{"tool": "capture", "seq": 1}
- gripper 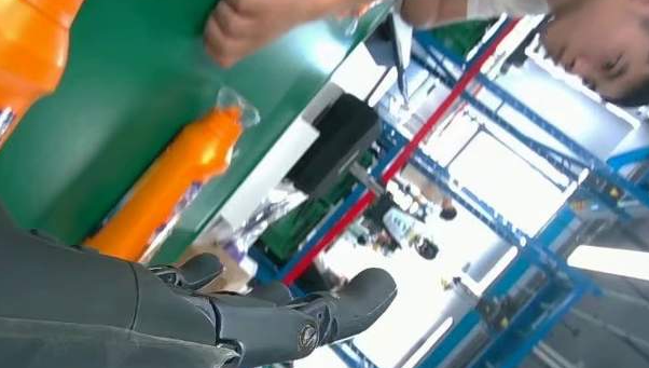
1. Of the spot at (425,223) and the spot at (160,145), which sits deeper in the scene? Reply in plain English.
The spot at (425,223), it's more distant.
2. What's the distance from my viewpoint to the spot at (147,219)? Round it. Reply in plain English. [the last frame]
About 51 centimetres from the camera.
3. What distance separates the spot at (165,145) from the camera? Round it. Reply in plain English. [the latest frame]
That's 55 centimetres.
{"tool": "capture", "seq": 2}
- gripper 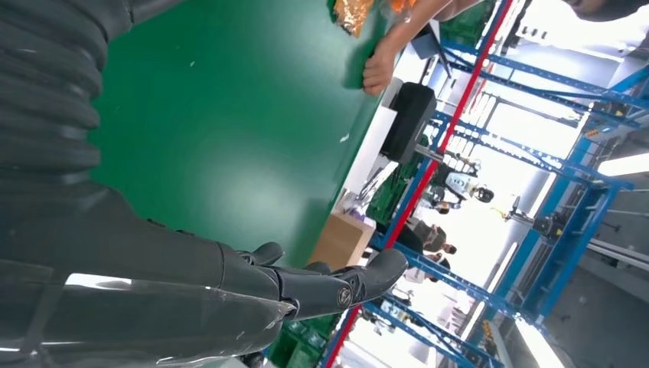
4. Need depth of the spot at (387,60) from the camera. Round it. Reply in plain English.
That's 68 centimetres.
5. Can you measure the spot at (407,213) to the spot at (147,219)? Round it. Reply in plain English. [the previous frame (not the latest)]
369 centimetres or so.
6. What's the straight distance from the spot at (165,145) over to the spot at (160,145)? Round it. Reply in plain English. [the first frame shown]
~1 centimetre
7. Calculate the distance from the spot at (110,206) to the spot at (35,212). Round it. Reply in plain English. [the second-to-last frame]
approx 11 centimetres
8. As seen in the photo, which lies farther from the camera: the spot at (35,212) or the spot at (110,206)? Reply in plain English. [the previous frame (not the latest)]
The spot at (110,206) sits farther back.
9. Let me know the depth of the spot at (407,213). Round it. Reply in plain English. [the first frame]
That's 409 centimetres.
